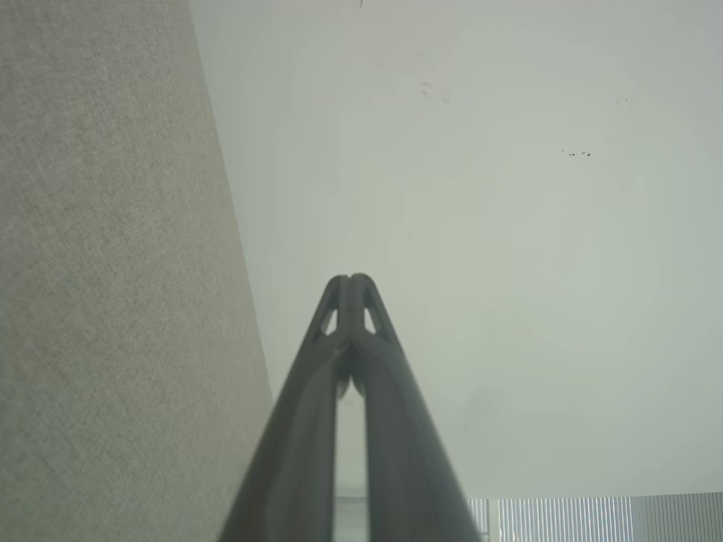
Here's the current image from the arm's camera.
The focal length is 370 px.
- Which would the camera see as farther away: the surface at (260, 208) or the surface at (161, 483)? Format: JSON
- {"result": "surface at (260, 208)"}
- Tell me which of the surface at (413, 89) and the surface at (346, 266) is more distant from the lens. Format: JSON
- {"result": "surface at (346, 266)"}
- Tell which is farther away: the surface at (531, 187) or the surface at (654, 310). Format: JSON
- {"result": "surface at (654, 310)"}
